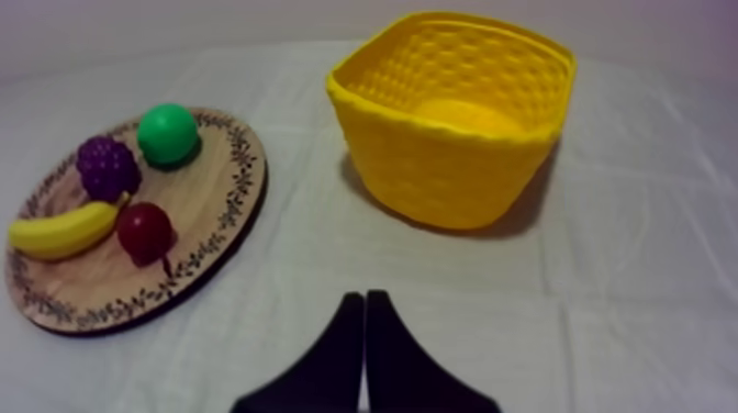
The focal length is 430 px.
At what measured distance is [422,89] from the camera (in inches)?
17.78

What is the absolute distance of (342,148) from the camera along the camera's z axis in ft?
1.367

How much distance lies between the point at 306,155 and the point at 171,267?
171 mm

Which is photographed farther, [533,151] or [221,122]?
[221,122]

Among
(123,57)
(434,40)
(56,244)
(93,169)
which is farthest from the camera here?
(123,57)

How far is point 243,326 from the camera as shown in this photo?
0.280 m

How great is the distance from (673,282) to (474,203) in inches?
7.40

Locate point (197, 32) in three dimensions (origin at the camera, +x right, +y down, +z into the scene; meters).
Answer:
(-0.297, -0.284, 0.602)

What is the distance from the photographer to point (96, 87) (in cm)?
55.3

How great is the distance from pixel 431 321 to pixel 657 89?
1.620 feet

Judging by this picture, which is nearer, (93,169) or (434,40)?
(93,169)

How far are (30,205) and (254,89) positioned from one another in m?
0.314

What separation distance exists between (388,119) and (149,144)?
9.90 inches

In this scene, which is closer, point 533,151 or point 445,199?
point 533,151

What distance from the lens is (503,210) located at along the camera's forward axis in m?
0.324

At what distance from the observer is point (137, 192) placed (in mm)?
377

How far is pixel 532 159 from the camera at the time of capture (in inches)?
10.73

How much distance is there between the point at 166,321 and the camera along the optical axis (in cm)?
27.9

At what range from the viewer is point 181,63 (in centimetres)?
58.3

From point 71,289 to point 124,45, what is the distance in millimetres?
514

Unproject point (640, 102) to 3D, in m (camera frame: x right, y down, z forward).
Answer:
(0.345, -0.140, 0.479)

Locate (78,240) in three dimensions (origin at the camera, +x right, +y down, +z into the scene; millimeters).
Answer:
(-270, 28, 312)

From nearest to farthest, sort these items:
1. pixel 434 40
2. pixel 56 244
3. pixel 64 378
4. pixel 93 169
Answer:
1. pixel 64 378
2. pixel 56 244
3. pixel 93 169
4. pixel 434 40
